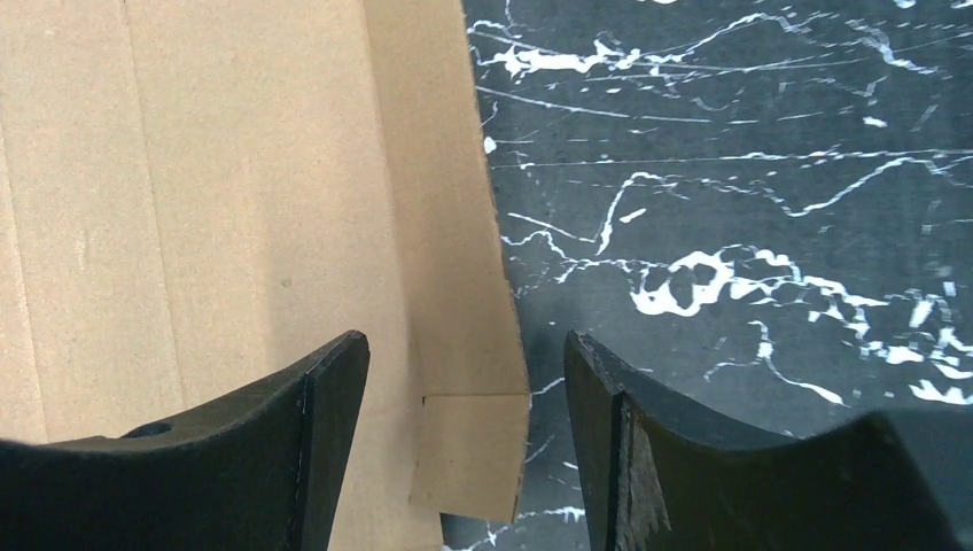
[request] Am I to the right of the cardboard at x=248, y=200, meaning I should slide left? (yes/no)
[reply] Yes
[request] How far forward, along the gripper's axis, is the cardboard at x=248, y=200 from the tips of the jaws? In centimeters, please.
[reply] ~6.7 centimeters
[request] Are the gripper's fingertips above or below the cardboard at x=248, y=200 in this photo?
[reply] Below
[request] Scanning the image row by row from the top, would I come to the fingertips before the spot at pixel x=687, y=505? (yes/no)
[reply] Yes
